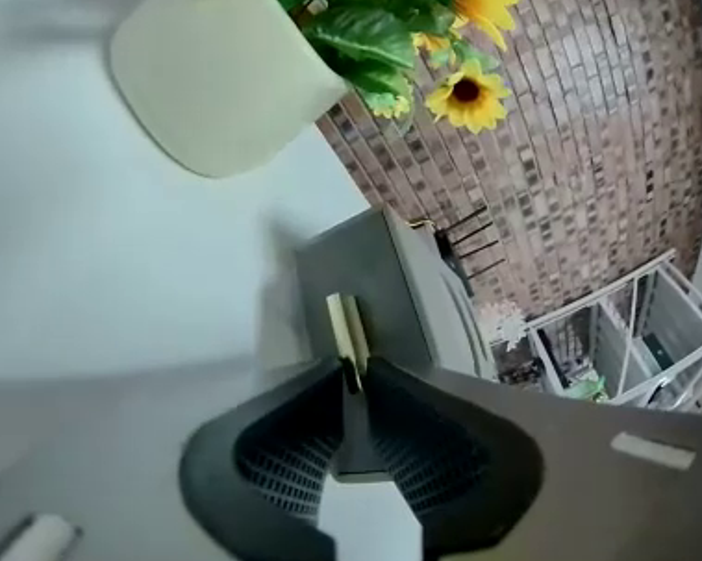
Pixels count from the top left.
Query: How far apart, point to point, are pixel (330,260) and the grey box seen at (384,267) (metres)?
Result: 0.025 metres
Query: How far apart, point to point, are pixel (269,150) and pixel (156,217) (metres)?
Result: 0.060 metres
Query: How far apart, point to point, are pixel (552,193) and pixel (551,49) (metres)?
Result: 0.568 metres
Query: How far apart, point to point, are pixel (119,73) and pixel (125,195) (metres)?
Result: 0.054 metres
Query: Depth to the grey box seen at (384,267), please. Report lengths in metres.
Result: 0.123 metres
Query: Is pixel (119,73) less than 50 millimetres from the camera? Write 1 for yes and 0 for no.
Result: 0
